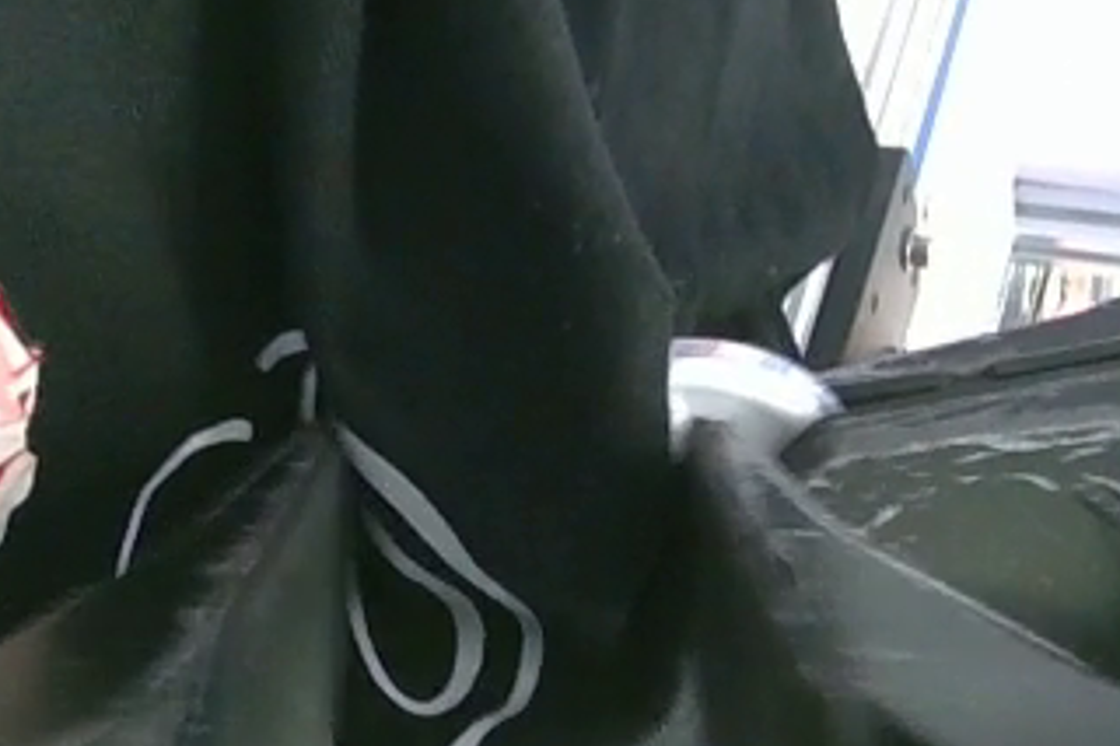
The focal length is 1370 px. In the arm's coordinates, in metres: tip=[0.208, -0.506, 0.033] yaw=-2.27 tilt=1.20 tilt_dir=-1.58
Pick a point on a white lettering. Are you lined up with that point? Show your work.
White lettering: pixel (414, 628)
Spot straight below the gripper: (364, 421)
Gap right in the picture: about -0.014 m, ignoring height (the point only appears right of the landing spot because of the viewpoint)
Gap up in the picture: about -0.017 m
Picture right, in the arm's axes = (cos(yaw), sin(yaw)) = (cos(-2.27), sin(-2.27)) = (-0.644, -0.765)
Picture up, in the arm's axes = (-sin(yaw), cos(yaw)) = (0.765, -0.644)
Move = gap right * picture right + gap up * picture up = -0.014 * (-0.644, -0.765) + (-0.017) * (0.765, -0.644) = (-0.004, 0.022) m
New position = tip + move = (0.208, -0.506) + (-0.004, 0.022) = (0.204, -0.484) m
Length of the move = sqrt((-0.004)^2 + 0.022^2) = 0.022 m
Lined up (within 0.02 m)? 0.022 >= 0.02, so no
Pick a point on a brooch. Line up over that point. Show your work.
Brooch: pixel (750, 383)
Spot straight below the gripper: (364, 421)
Gap right in the picture: about 0.011 m
Gap up in the picture: about 0.007 m
Picture right, in the arm's axes = (cos(yaw), sin(yaw)) = (cos(-2.27), sin(-2.27)) = (-0.644, -0.765)
Picture up, in the arm's axes = (-sin(yaw), cos(yaw)) = (0.765, -0.644)
Move = gap right * picture right + gap up * picture up = 0.011 * (-0.644, -0.765) + 0.007 * (0.765, -0.644) = (-0.002, -0.013) m
New position = tip + move = (0.208, -0.506) + (-0.002, -0.013) = (0.206, -0.519) m
Length of the move = sqrt((-0.002)^2 + (-0.013)^2) = 0.013 m
Lined up before the move (within 0.02 m)? 0.013 < 0.02, so yes
